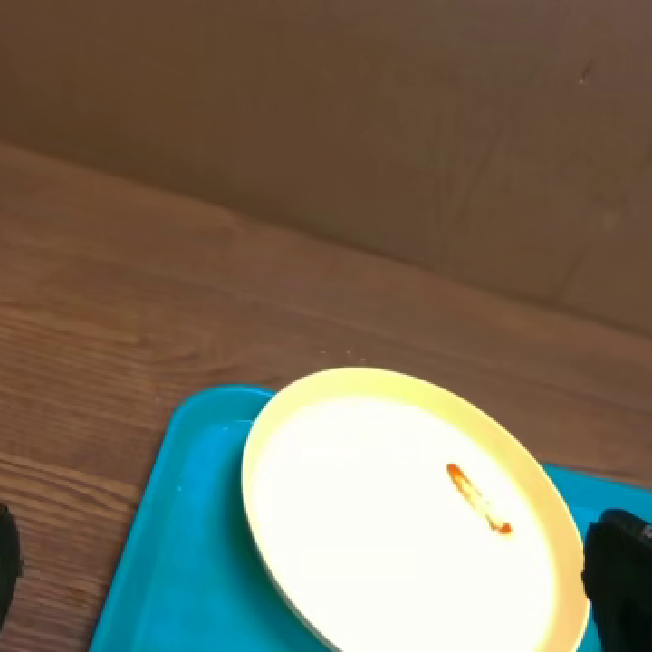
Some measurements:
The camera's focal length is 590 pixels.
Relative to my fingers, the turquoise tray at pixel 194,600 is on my left.
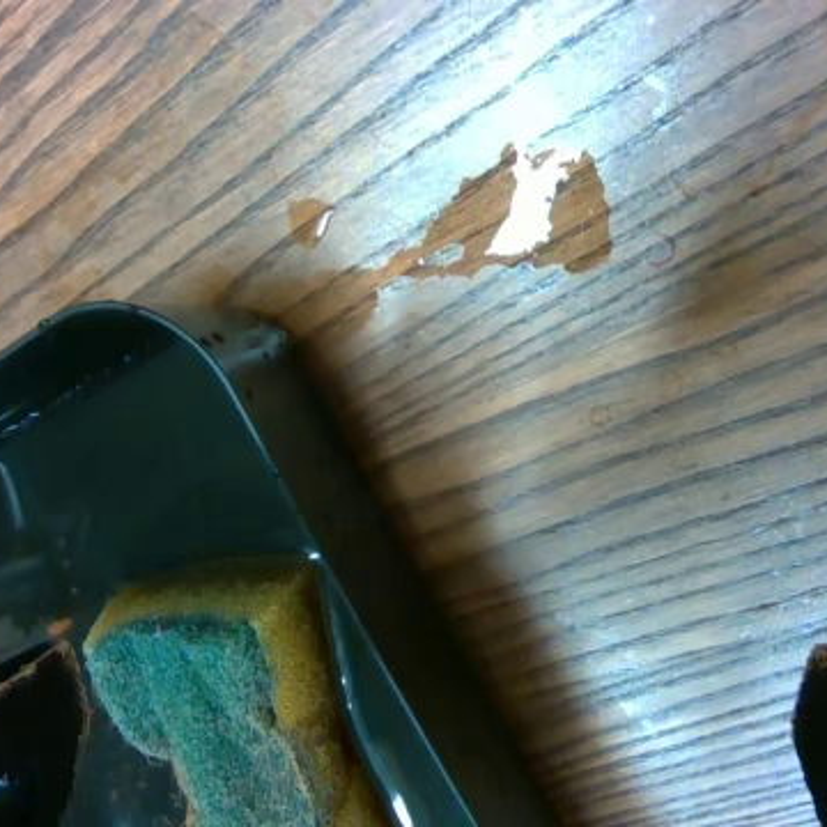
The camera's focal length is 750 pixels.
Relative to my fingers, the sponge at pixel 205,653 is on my left.
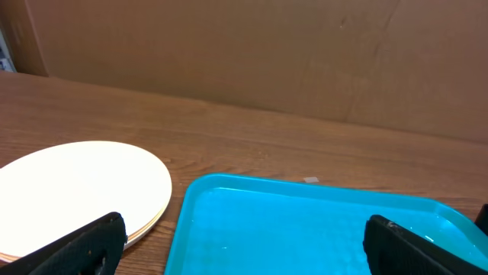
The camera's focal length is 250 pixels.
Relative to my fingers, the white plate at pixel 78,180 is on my left.
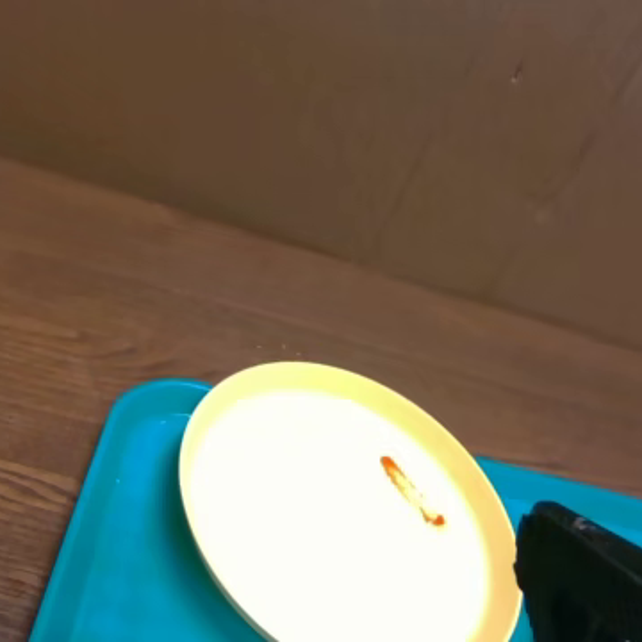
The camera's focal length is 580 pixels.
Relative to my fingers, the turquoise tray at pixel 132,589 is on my left.
